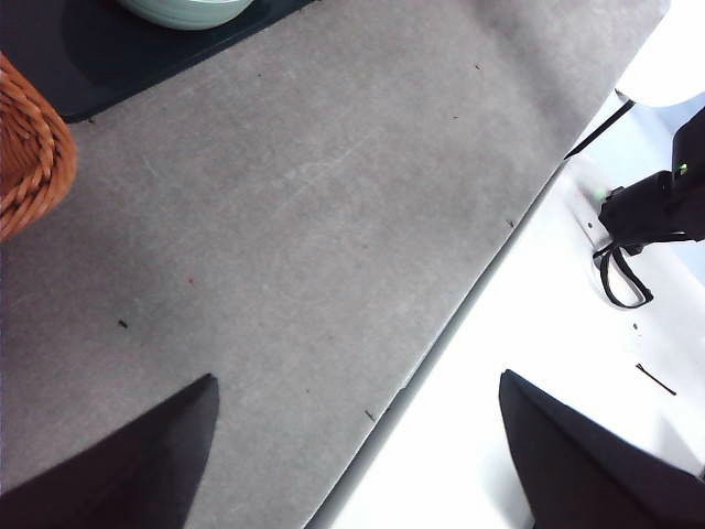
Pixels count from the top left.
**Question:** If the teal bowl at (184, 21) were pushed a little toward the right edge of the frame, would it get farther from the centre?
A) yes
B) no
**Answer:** B) no

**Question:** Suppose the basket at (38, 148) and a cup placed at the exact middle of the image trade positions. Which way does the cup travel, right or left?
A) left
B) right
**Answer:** A) left

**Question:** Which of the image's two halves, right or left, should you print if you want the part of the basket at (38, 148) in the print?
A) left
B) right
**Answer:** A) left

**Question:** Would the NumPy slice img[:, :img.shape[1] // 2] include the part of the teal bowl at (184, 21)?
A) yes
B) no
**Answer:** A) yes

